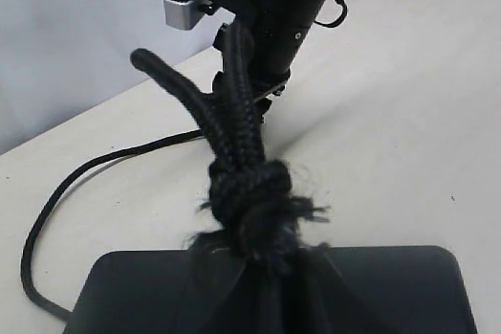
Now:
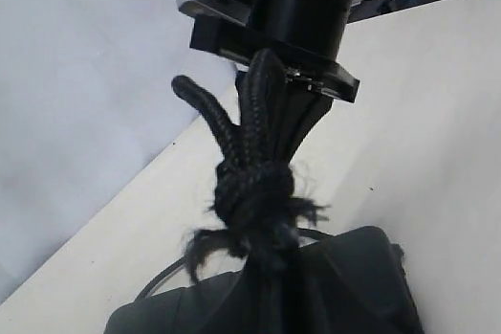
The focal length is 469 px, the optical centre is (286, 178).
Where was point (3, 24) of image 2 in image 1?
out of view
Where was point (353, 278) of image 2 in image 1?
out of view
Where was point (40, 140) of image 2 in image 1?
out of view
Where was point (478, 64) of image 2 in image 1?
out of view
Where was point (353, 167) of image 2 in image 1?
[436, 156]
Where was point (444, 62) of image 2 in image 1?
out of view
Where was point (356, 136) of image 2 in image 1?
[449, 117]
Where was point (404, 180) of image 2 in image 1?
[496, 201]
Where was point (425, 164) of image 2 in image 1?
out of view
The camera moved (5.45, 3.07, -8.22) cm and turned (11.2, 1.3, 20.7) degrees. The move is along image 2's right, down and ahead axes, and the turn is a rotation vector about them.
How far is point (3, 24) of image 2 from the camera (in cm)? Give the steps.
In image 1: out of view, so can't triangulate
Depth by eye ≈ 59.0 cm
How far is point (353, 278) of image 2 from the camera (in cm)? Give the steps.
In image 1: out of view, so can't triangulate
Depth by eye ≈ 29.3 cm
